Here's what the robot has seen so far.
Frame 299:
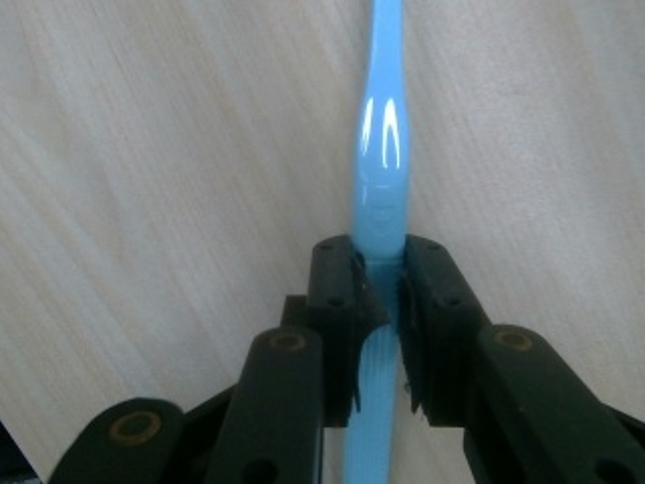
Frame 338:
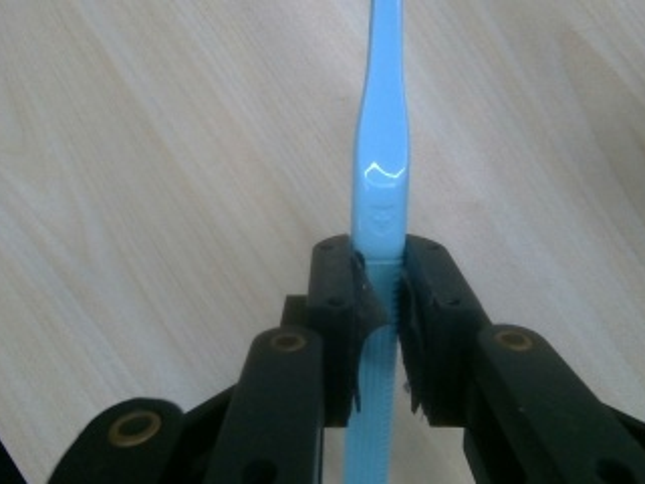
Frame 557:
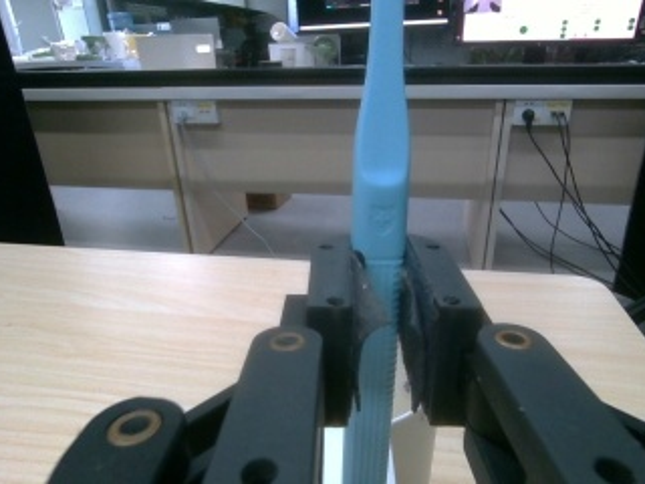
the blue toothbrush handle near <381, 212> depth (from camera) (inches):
3.6
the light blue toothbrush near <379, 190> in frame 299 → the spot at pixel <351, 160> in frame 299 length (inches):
0.7
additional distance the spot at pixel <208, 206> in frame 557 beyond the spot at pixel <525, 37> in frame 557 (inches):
11.7
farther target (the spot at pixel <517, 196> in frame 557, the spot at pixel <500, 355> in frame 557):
spot at pixel <517, 196> in frame 557
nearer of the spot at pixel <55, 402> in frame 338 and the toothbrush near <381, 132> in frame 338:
toothbrush near <381, 132> in frame 338
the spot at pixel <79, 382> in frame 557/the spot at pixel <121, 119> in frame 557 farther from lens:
spot at pixel <121, 119> in frame 557
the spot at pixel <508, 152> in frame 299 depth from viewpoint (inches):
4.3
